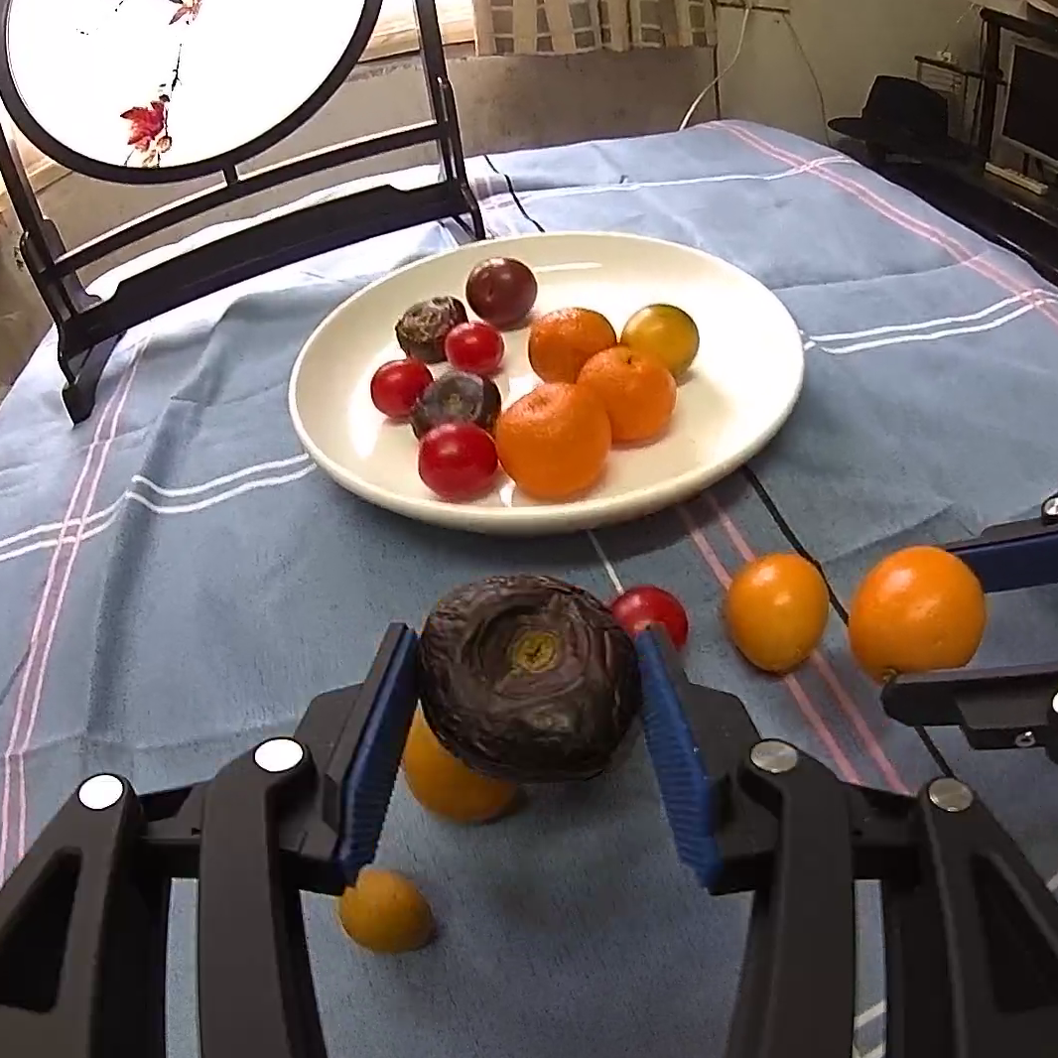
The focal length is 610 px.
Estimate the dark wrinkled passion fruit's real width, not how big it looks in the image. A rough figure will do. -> 4cm, roughly.
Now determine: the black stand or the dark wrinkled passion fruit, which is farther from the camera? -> The black stand is more distant.
